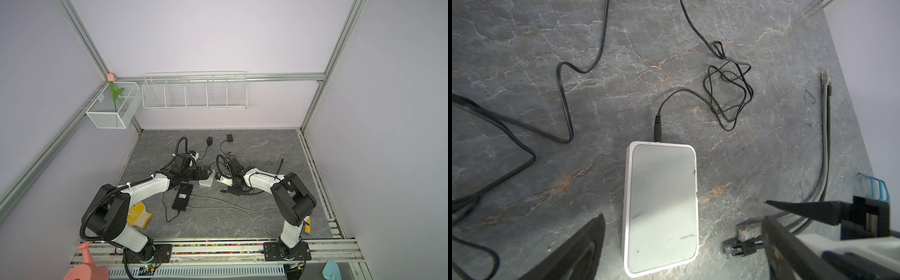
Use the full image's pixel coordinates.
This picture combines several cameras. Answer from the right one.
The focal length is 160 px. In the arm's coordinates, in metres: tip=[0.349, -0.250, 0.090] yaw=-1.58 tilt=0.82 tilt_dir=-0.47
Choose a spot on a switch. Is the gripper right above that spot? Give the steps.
Switch: at (660, 206)
Going straight down, the gripper lands at: (651, 213)
Error right in the picture ≈ 0.008 m
Error up in the picture ≈ 0.005 m
Picture right, in the arm's axes = (cos(yaw), sin(yaw)) = (cos(-1.58), sin(-1.58)) = (-0.009, -1.000)
Picture up, in the arm's axes = (-sin(yaw), cos(yaw)) = (1.000, -0.009)
Move = error right × picture right + error up × picture up = 0.008 × (-0.009, -1.000) + 0.005 × (1.000, -0.009) = (0.005, -0.008) m
New position = tip + move = (0.349, -0.250) + (0.005, -0.008) = (0.354, -0.258) m
Distance to move = √(0.005² + (-0.008)²) = 0.009 m
Lined up (within 0.02 m)? 0.009 < 0.02, so yes
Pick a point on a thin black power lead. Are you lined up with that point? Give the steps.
Thin black power lead: at (658, 126)
Going straight down, the gripper lands at: (651, 213)
Error right in the picture ≈ 0.005 m
Error up in the picture ≈ 0.077 m
Picture right, in the arm's axes = (cos(yaw), sin(yaw)) = (cos(-1.58), sin(-1.58)) = (-0.009, -1.000)
Picture up, in the arm's axes = (-sin(yaw), cos(yaw)) = (1.000, -0.009)
Move = error right × picture right + error up × picture up = 0.005 × (-0.009, -1.000) + 0.077 × (1.000, -0.009) = (0.077, -0.006) m
New position = tip + move = (0.349, -0.250) + (0.077, -0.006) = (0.426, -0.256) m
Distance to move = √(0.077² + (-0.006)²) = 0.077 m
Lined up (within 0.02 m)? 0.077 ≥ 0.02, so no
